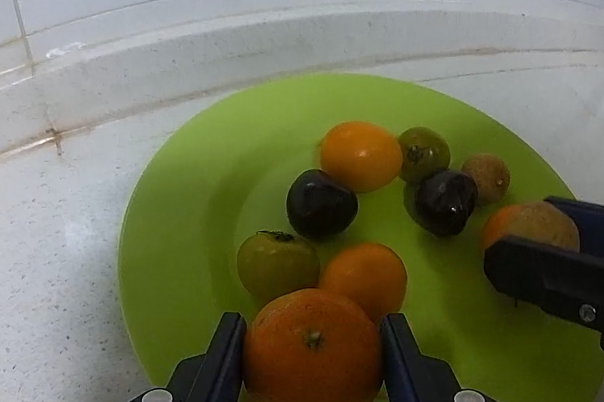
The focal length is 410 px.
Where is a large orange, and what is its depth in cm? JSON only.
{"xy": [311, 349], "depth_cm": 9.5}
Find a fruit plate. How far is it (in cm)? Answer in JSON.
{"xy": [219, 179], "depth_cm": 17.7}
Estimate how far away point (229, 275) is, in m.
0.15
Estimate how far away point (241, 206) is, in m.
0.18
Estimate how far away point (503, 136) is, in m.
0.21
